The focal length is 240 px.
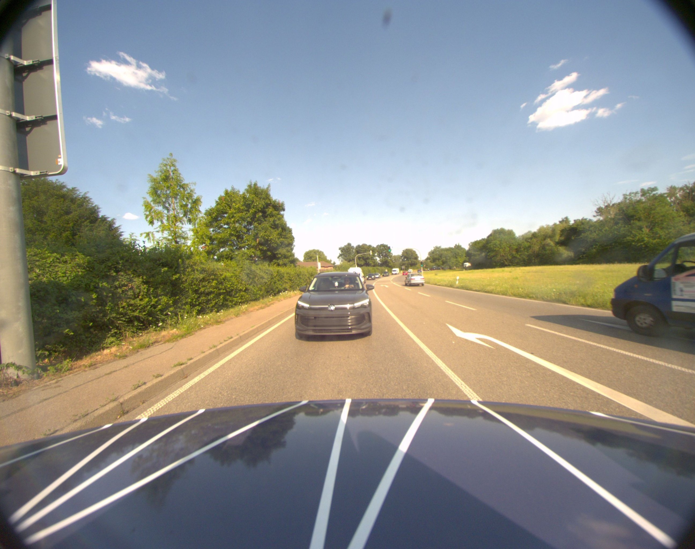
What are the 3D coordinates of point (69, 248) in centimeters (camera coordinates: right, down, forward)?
(-695, -70, 607)

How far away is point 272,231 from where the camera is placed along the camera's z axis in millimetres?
21711

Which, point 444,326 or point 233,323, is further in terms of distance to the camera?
point 233,323

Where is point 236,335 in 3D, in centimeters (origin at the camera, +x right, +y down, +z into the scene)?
(-300, 156, 653)

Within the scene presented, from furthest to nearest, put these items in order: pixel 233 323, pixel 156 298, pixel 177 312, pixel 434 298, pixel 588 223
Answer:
pixel 588 223, pixel 434 298, pixel 233 323, pixel 177 312, pixel 156 298

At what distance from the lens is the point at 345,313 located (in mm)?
5248

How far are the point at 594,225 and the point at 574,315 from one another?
77.3 m

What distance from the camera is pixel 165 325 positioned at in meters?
5.93

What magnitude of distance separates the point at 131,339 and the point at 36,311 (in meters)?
2.03

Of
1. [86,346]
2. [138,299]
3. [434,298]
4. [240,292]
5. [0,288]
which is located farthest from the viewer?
[434,298]

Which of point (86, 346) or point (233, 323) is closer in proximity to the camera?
point (86, 346)

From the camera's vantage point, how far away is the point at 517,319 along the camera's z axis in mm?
7728

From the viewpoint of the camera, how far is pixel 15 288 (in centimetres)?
352

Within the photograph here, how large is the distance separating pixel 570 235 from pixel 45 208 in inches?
3827

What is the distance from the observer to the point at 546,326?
6.80 meters

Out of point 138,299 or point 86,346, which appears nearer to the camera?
point 86,346

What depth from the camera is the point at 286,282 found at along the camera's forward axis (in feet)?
62.4

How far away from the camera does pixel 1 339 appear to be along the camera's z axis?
132 inches

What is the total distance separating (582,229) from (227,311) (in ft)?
285

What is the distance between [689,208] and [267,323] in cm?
8676

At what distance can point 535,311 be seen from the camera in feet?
29.6

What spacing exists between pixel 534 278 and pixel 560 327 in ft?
59.9

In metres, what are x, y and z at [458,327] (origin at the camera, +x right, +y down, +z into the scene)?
(3.15, 1.46, 7.03)
